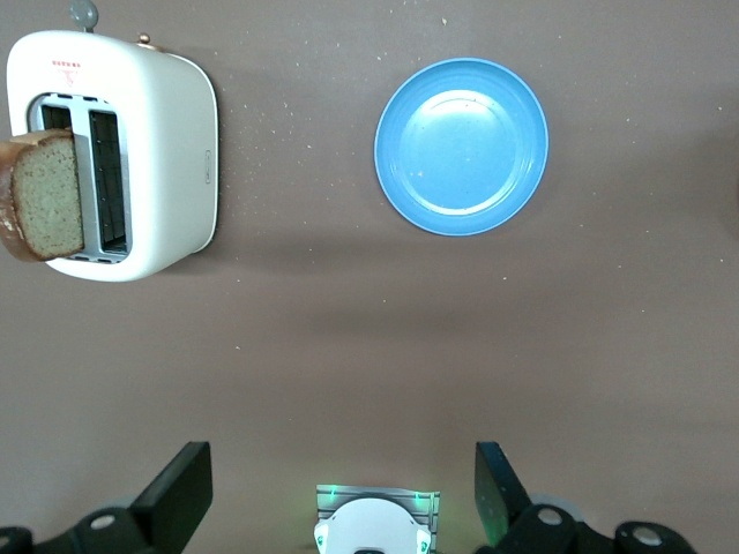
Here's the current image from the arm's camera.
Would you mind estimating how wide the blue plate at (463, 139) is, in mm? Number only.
197
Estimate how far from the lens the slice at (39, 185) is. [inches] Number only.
14.3
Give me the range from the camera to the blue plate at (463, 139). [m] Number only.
0.527
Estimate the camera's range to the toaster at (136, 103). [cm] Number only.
38.4
